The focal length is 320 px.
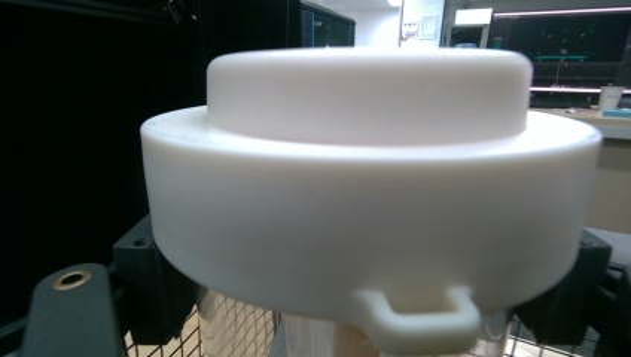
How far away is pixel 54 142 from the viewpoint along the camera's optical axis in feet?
3.036

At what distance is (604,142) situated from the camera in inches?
44.50

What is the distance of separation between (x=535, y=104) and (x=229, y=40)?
138.0cm

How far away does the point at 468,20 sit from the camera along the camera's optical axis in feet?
13.918

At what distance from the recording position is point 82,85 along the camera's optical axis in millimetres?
969

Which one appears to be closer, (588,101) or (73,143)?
(73,143)

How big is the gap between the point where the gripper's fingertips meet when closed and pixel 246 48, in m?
1.239

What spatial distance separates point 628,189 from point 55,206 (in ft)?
6.225

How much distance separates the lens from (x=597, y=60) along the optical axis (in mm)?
1390

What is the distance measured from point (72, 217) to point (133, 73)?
511 millimetres

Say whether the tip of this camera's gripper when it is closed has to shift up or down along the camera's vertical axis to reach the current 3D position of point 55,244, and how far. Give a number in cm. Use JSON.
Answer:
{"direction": "down", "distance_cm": 19.7}

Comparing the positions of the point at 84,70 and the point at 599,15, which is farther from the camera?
the point at 599,15

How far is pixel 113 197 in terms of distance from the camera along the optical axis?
3.655ft

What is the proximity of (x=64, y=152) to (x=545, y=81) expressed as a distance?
1.915 meters

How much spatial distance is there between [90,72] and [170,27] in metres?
0.322

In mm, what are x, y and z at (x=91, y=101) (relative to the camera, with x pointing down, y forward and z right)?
(-238, 999, -695)

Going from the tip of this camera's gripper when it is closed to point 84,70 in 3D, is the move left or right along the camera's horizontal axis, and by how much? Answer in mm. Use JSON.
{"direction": "left", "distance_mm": 703}

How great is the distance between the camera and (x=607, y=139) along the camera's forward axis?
112.6cm

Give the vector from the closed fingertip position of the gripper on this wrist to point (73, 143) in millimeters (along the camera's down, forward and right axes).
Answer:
(-112, 861, -741)

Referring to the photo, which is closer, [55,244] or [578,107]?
[55,244]

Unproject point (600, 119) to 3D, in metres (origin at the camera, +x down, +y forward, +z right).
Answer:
(-0.206, 1.128, 1.003)

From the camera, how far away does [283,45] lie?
115.5cm

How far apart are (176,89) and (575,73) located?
5.611 feet

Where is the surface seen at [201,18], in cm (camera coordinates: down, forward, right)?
(-58.5, 117.9, -41.5)

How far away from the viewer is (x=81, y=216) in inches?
40.57
